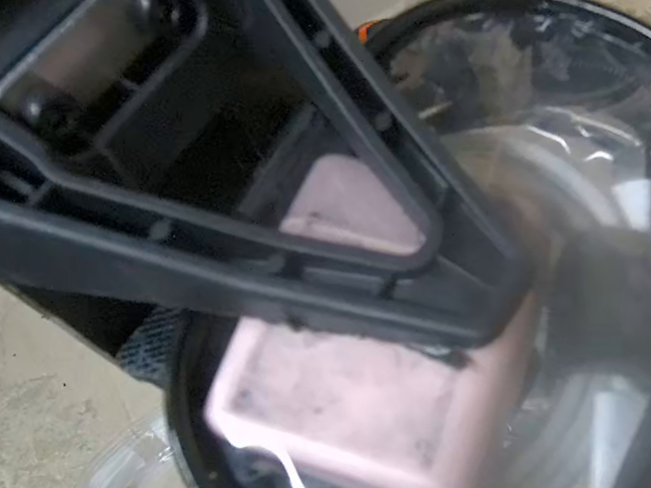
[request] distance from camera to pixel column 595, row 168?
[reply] 100 mm
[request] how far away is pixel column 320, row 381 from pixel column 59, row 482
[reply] 425 mm
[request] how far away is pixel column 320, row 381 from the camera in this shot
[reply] 91 mm
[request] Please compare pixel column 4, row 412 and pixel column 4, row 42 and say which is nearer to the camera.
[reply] pixel column 4, row 42
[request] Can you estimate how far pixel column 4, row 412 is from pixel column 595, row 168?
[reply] 497 mm
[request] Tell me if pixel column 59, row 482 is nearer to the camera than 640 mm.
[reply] yes
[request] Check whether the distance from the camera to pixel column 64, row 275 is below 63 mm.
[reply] no
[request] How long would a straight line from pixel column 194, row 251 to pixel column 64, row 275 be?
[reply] 19 mm
